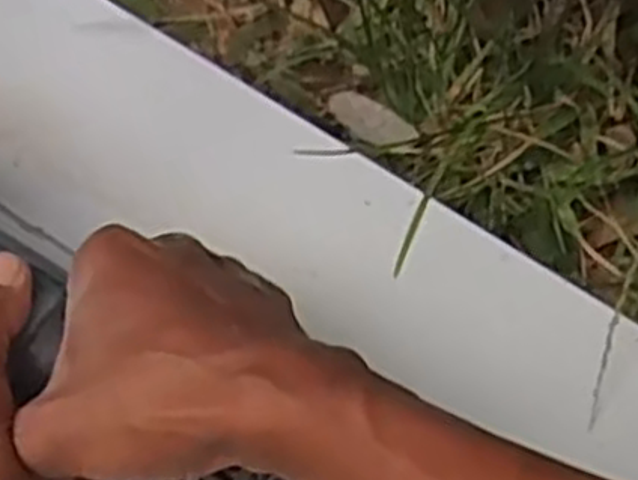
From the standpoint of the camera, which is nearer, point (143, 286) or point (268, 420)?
point (268, 420)

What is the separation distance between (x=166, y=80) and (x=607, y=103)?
0.799ft

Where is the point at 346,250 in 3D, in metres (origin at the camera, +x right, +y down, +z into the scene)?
(0.013, 0.005, 0.490)

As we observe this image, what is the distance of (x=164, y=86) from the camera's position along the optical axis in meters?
0.52

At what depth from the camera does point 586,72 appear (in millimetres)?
576

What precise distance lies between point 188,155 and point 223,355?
0.20m

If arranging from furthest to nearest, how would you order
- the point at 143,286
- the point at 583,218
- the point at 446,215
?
the point at 583,218 → the point at 446,215 → the point at 143,286

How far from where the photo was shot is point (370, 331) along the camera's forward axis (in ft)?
1.58

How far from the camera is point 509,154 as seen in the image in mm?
557

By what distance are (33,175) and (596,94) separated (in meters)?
0.31

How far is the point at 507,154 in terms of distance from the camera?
21.91 inches

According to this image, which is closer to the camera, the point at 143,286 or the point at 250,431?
the point at 250,431

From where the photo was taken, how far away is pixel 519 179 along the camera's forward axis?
561 millimetres

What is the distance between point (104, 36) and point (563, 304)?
26.3 centimetres

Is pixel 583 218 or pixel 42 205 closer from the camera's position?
pixel 42 205

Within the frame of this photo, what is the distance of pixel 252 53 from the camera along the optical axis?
602mm

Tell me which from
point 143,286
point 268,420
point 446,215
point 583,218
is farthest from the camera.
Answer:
point 583,218

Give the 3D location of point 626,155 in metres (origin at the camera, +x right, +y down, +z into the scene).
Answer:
(0.170, -0.046, 0.567)

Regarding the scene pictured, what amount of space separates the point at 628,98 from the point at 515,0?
8.4 centimetres

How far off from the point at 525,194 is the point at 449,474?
28.0 cm

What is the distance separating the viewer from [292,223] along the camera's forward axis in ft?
1.62

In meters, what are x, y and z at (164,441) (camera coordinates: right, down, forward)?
(-0.051, 0.067, 0.336)

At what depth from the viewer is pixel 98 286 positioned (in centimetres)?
37.1
